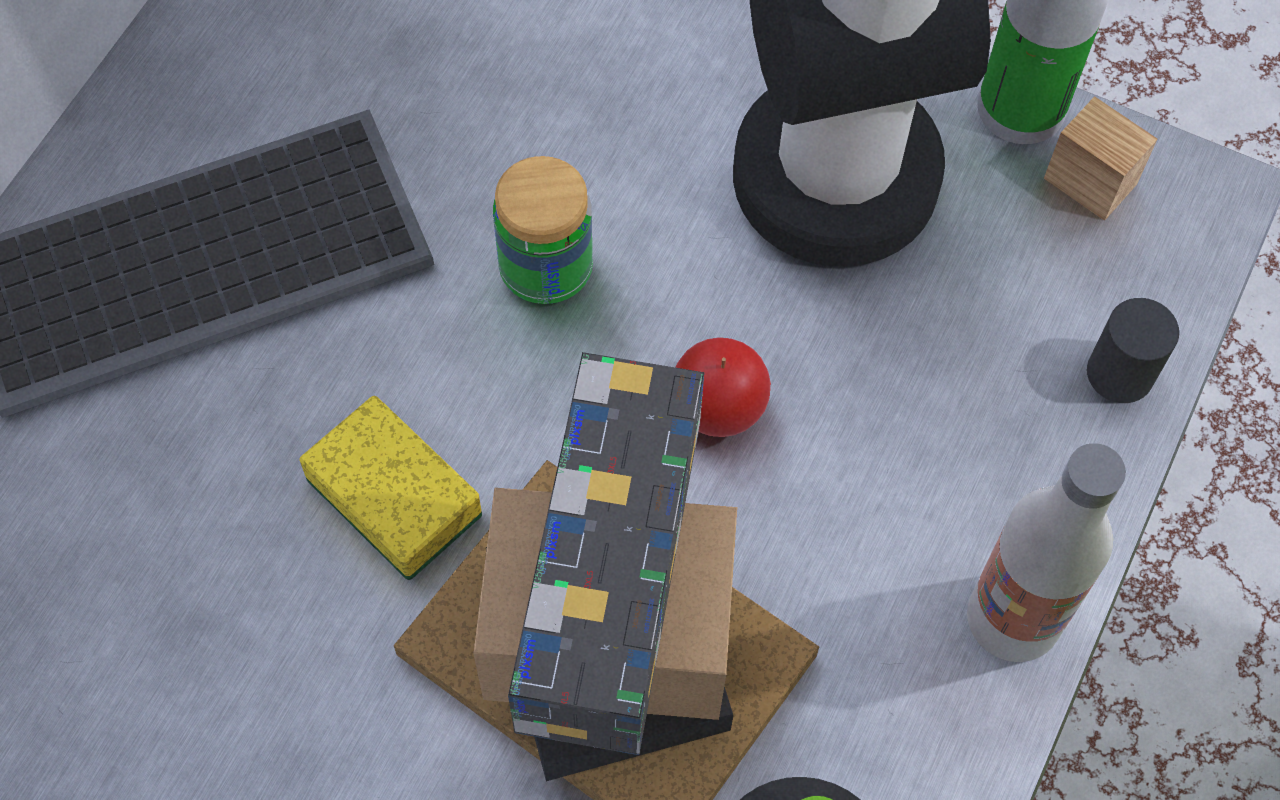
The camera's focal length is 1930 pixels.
Operator: Checking: how far is the keyboard at x=200, y=259 from my camera right now?
Robot: 1.30 meters
Operator: I need to know which is nearer the camera, the block at x=1099, y=158 or the spot at pixel x=1112, y=714.
Robot: the block at x=1099, y=158
Operator: Estimate the extra distance from the camera to the sponge at x=391, y=487 compared with the box at x=607, y=555.
Robot: 0.21 meters
